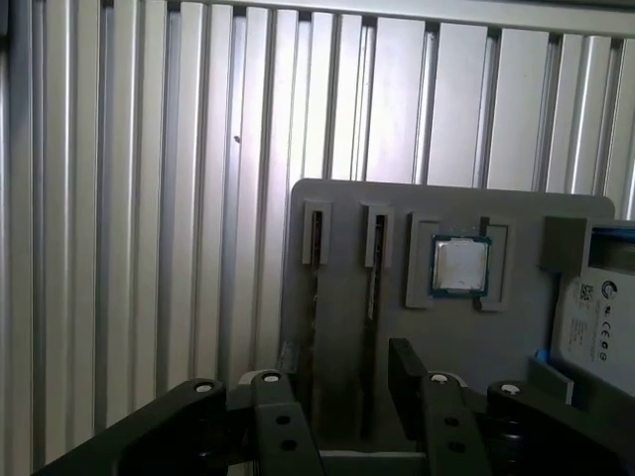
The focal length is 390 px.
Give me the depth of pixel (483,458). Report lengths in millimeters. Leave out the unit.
74
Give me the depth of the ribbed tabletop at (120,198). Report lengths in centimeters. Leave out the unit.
24.6
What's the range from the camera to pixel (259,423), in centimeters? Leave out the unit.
8.8
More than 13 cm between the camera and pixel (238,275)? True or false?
true
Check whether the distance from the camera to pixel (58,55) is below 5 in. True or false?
false
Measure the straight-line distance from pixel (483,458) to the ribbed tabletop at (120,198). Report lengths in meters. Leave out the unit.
0.242
